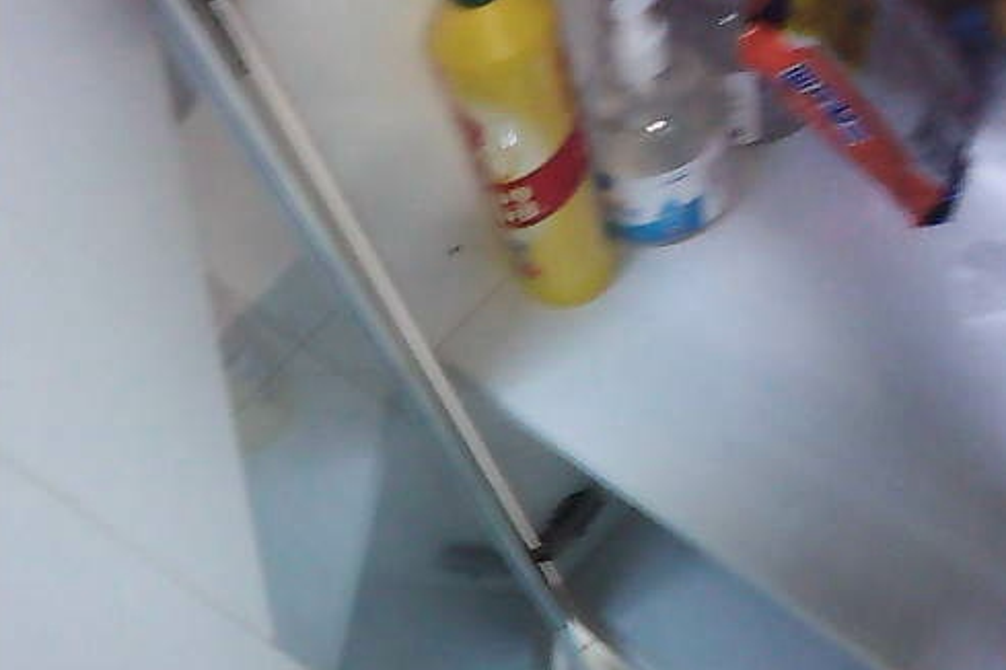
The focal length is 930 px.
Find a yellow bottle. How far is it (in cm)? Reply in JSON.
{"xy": [521, 138], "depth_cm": 46.3}
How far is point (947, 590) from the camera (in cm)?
43.0
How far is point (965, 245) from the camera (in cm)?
50.6
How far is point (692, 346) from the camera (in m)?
0.535
